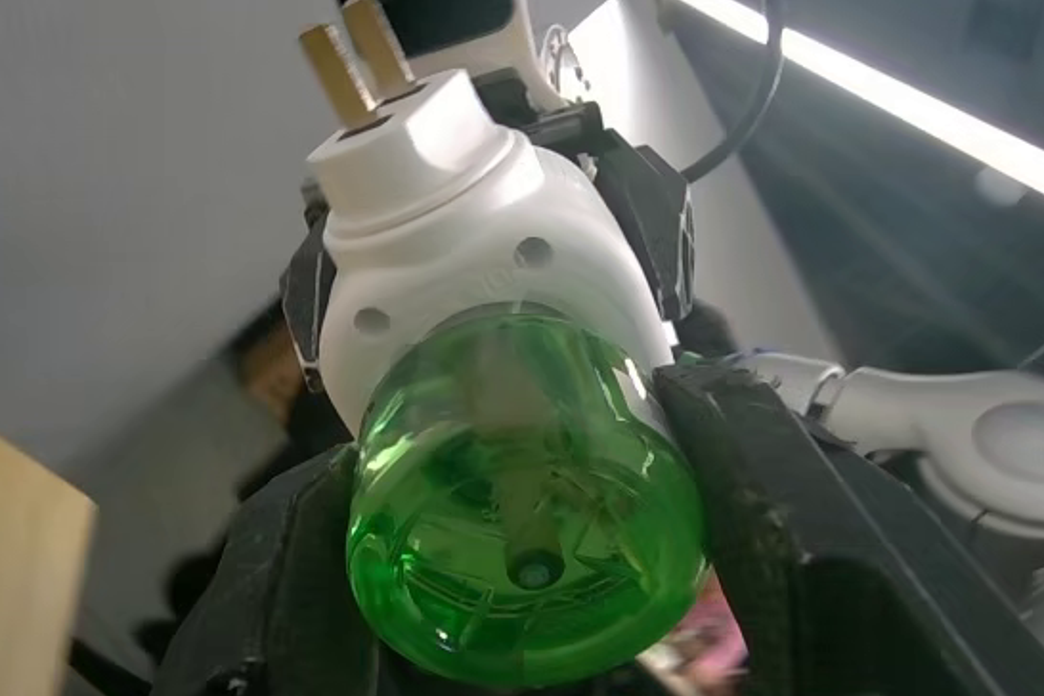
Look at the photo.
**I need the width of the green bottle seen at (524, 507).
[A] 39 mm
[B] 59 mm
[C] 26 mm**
[A] 39 mm

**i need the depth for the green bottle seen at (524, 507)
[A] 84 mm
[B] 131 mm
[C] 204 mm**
[A] 84 mm

